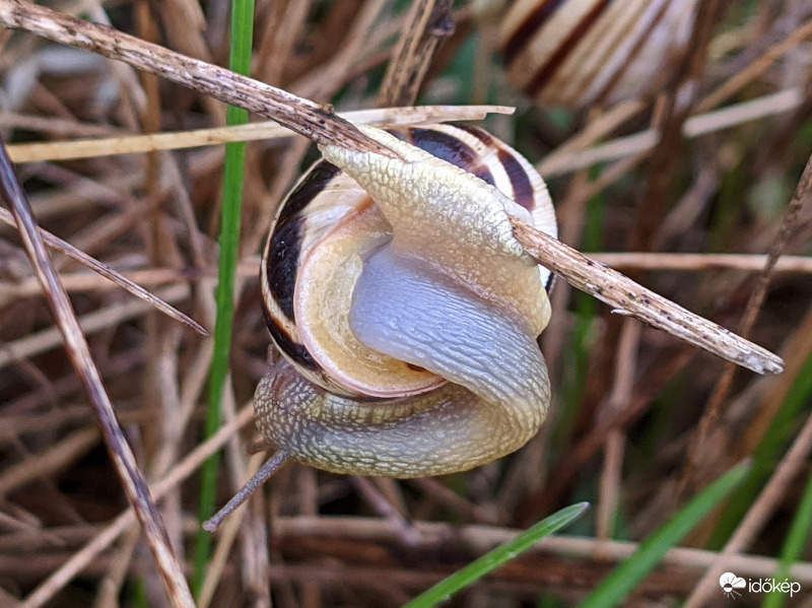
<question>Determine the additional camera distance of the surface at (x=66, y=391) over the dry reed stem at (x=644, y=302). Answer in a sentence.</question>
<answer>Behind the dry reed stem at (x=644, y=302), at a greater camera distance, sits the surface at (x=66, y=391), by 0.055 meters.</answer>
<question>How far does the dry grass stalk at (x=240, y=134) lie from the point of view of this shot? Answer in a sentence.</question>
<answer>Relative to the camera, the dry grass stalk at (x=240, y=134) sits at a depth of 0.092 meters.</answer>
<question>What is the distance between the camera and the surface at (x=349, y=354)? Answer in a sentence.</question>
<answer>The surface at (x=349, y=354) has a depth from the camera of 0.092 meters.</answer>
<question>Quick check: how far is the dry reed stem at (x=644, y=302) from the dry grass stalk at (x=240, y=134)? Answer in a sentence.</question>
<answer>Measured in 3D, the distance from the dry reed stem at (x=644, y=302) to the dry grass stalk at (x=240, y=134) is 0.033 meters.</answer>
